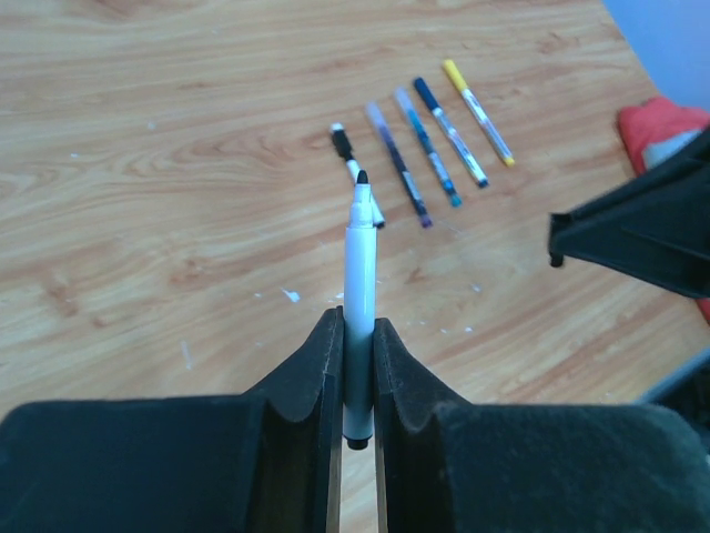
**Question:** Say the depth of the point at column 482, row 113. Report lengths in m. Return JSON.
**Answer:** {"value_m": 0.486}

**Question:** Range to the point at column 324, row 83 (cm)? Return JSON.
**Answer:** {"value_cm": 44.3}

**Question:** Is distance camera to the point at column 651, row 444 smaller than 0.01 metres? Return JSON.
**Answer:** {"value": false}

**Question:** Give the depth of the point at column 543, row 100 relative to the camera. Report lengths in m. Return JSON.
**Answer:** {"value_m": 0.540}

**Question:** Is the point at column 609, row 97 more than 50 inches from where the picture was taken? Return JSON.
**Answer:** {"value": false}

